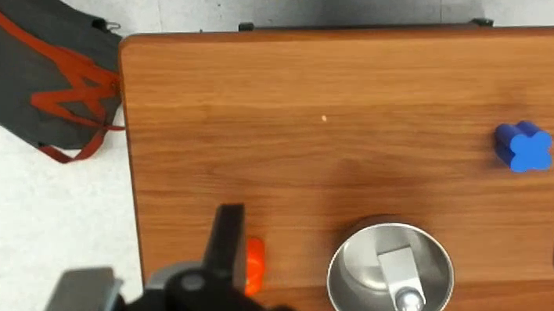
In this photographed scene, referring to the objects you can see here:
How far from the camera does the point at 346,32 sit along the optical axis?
52.8cm

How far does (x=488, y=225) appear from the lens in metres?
0.570

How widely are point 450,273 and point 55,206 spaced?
1130mm

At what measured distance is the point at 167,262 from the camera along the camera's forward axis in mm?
604

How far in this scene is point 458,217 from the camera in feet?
1.868

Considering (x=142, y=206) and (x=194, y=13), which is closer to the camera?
(x=142, y=206)

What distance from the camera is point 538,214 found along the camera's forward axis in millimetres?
563

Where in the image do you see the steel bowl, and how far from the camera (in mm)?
[354, 293], 591 mm

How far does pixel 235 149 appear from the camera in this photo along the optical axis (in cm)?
56.1

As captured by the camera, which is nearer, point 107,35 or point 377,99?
point 377,99

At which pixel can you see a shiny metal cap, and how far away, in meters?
(402,273), 0.546 meters

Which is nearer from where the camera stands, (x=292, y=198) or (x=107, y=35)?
(x=292, y=198)

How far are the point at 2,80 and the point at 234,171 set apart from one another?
856 mm

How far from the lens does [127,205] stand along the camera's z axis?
140.8cm

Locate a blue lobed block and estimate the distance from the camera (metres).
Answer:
(528, 148), 0.498 metres

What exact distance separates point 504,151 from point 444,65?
0.098 meters

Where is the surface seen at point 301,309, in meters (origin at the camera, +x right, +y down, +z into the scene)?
(0.027, 0.165, 0.614)

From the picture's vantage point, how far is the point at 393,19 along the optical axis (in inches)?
48.94

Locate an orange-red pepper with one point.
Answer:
(254, 265)

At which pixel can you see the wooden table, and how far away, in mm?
[347, 154], 556 mm

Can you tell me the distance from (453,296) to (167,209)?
312mm

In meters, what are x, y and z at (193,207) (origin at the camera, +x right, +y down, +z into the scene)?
(-0.084, 0.053, 0.583)
